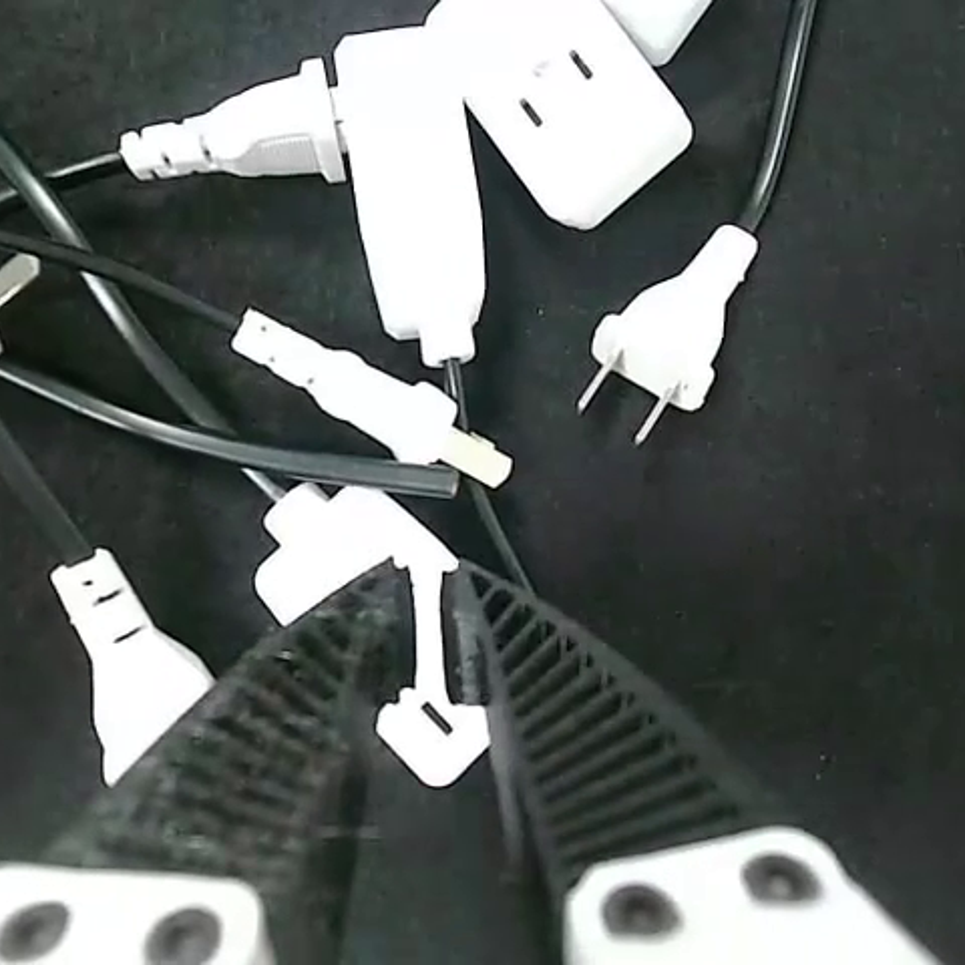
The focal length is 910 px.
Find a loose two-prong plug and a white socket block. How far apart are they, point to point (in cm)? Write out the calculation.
Loose two-prong plug: pixel (676, 348), depth ≈ 17.4 cm
White socket block: pixel (565, 91), depth ≈ 16.8 cm
Difference in the image plane ≈ 5.1 cm
Depth difference = 17.4 - 16.8 = 0.6 cm
Distance = √(difference in the image plane² + depth difference²) = √(5.1² + 0.6²) = 5.1 cm
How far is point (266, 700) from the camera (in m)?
0.10
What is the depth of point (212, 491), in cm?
17.3
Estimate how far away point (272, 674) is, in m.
0.10
